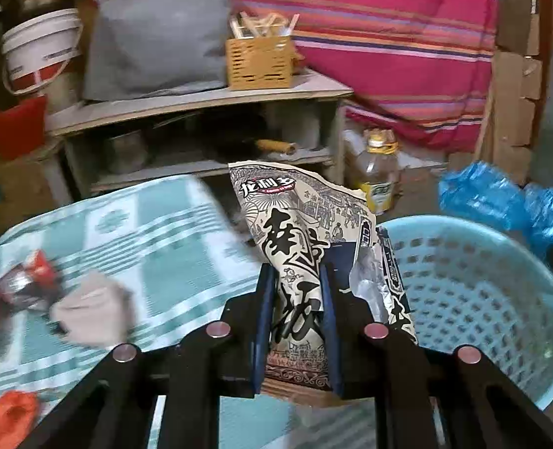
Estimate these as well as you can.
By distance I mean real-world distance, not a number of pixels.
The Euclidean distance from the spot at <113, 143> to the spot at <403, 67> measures 108 centimetres.
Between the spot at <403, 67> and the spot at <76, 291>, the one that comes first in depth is the spot at <76, 291>.
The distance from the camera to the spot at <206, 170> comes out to 81 centimetres.
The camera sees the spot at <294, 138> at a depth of 85 centimetres.
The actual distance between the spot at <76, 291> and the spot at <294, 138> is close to 72 centimetres.
